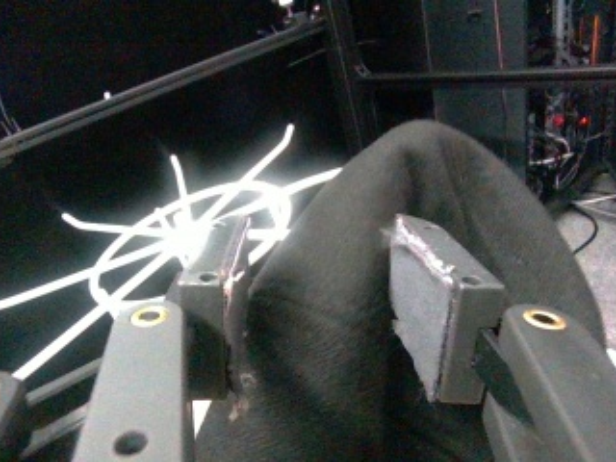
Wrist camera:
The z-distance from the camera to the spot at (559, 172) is 1.7 metres.
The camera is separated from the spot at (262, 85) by 1.4 metres.
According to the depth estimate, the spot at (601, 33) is 1.6 metres from the camera.
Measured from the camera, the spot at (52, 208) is 1.1 metres away.
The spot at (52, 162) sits 1.1 metres from the camera.
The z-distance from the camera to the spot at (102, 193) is 1.2 metres.
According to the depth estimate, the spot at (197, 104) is 1.3 metres from the camera.
